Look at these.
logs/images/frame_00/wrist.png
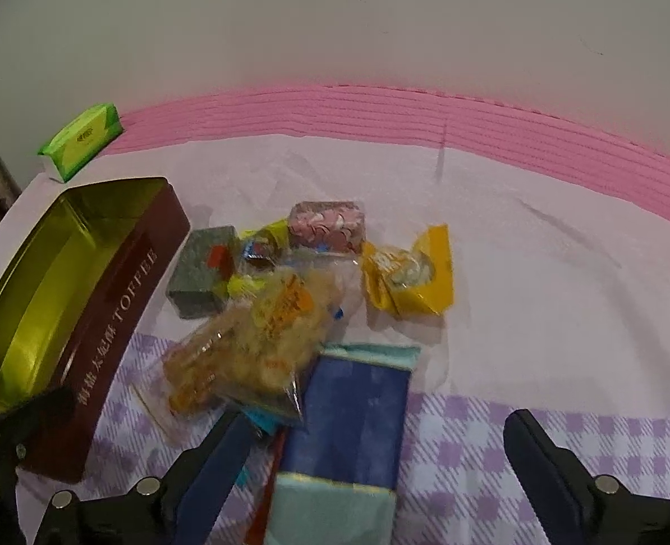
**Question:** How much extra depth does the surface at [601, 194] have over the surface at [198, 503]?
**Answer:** 20.7 cm

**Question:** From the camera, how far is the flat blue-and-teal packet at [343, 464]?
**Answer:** 12.7 cm

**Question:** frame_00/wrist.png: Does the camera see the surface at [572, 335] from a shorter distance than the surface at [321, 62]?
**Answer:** yes

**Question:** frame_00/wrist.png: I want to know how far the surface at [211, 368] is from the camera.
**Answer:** 16.9 cm

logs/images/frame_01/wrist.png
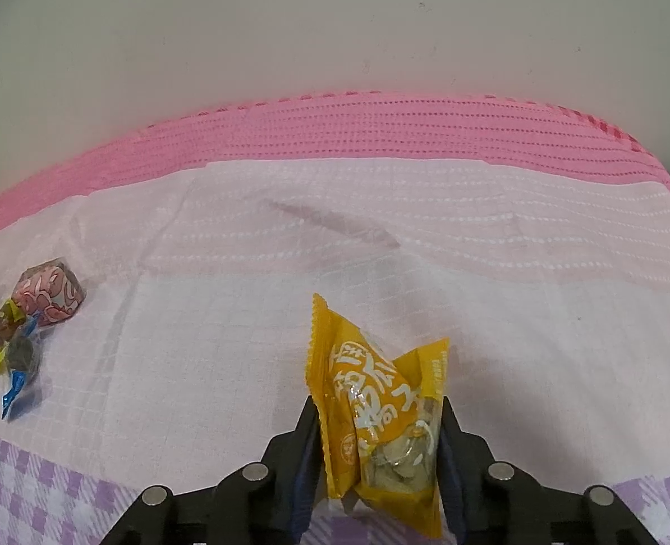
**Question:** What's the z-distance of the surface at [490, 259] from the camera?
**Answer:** 16.9 cm

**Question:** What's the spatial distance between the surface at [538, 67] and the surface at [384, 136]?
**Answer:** 24.1 cm

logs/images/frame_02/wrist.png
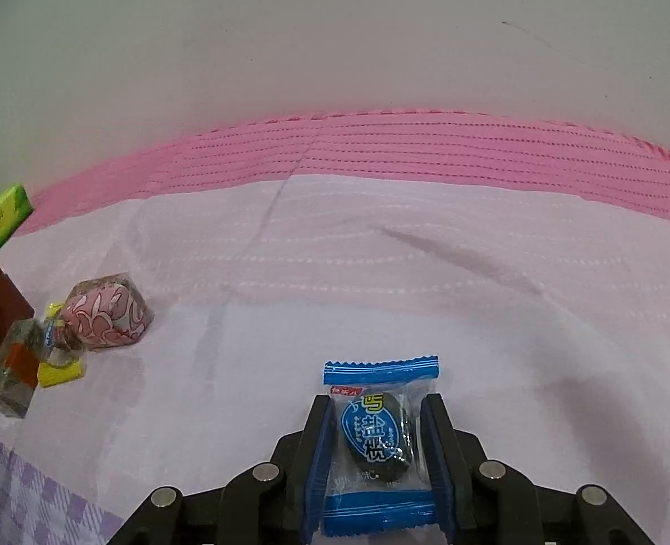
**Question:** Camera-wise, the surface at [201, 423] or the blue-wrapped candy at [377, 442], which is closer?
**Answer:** the blue-wrapped candy at [377, 442]

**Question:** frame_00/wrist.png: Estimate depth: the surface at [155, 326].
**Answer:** 21.3 cm

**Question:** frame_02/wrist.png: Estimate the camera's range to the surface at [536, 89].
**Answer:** 29.7 cm

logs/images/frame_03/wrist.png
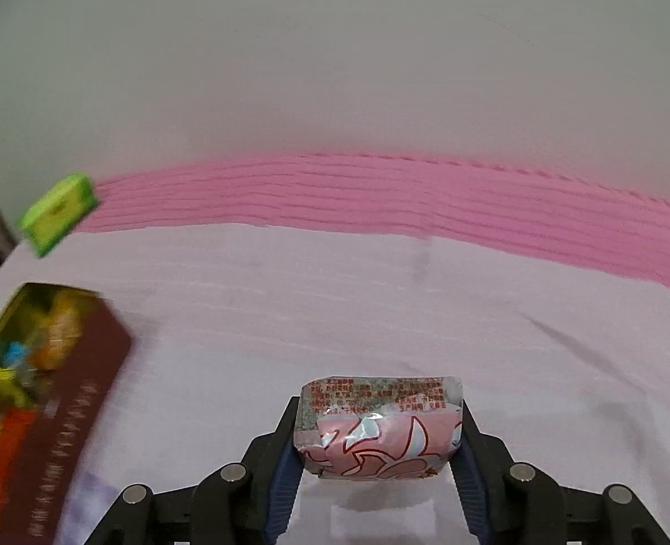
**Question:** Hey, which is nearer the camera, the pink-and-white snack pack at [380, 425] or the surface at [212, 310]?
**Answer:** the pink-and-white snack pack at [380, 425]

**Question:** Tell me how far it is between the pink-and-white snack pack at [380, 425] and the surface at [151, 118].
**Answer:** 53.3 cm

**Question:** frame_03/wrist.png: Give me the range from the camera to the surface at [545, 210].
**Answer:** 28.8 cm

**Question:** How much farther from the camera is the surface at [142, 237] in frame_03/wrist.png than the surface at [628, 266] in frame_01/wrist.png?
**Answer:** 18.5 cm

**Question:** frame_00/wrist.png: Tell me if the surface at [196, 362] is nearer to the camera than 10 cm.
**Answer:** no

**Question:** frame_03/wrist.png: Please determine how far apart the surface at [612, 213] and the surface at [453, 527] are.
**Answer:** 34.3 cm

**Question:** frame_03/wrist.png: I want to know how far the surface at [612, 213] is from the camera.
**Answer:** 27.5 cm

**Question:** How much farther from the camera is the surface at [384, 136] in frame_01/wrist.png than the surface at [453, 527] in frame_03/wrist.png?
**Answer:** 16.3 cm

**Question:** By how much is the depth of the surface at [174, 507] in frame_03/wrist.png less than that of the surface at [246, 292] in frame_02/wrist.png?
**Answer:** 11.1 cm

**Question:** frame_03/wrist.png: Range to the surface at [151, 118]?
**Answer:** 43.2 cm

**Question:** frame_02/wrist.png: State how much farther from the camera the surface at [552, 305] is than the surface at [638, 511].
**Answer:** 7.7 cm

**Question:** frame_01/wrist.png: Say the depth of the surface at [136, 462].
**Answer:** 10.8 cm

